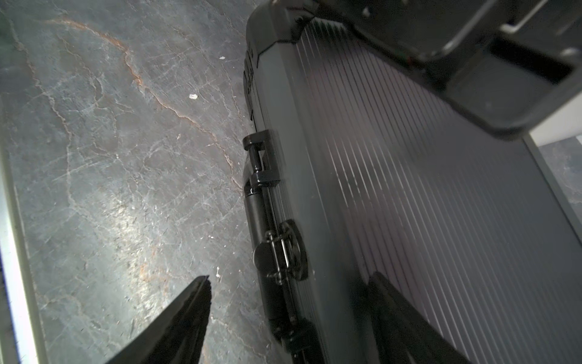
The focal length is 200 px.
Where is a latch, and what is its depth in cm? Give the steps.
Location: (279, 257)
Endpoints: (254, 264), (304, 246)
Size in the image = √((304 − 254)² + (264 − 246)²) = 53 px
Real size ≈ 2.9 cm
Distance from the camera = focal length × real size / size in the image = 200 × 2.9 / 53 = 10.9 cm
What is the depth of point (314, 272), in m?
0.106
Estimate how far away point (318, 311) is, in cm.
10.6
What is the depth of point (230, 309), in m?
0.169
